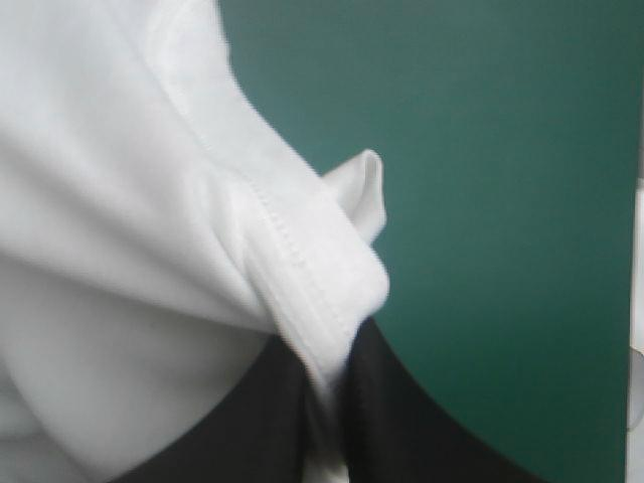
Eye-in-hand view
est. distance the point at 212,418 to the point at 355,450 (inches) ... 1.2
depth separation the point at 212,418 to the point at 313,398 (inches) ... 1.1
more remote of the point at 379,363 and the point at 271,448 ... point at 379,363
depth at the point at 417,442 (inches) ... 2.7
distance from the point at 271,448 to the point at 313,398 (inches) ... 1.4
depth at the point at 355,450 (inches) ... 3.5
